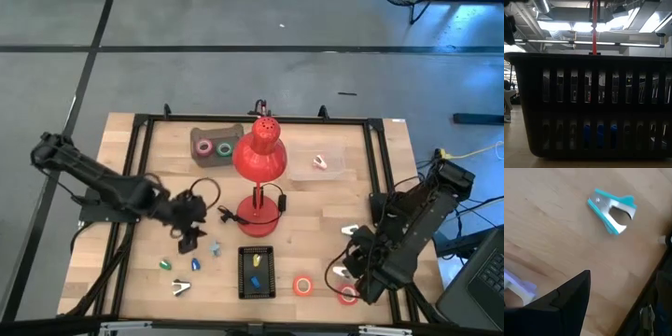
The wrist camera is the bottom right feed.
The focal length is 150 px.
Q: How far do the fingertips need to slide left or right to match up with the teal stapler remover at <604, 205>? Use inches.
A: 0.7 inches left.
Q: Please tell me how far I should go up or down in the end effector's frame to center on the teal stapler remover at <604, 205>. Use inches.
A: 1.8 inches up.
